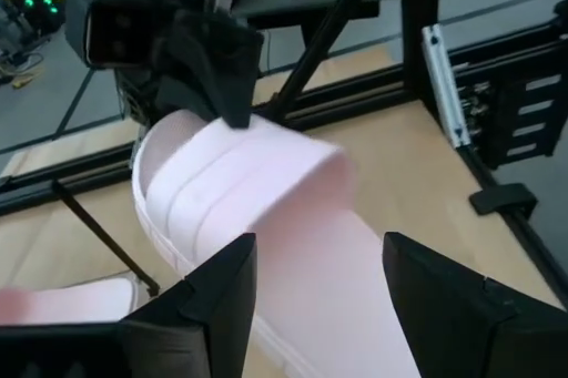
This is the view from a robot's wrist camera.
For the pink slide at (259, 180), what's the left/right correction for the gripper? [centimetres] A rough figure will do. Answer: 2cm to the left
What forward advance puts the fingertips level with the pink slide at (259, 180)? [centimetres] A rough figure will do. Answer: 6cm
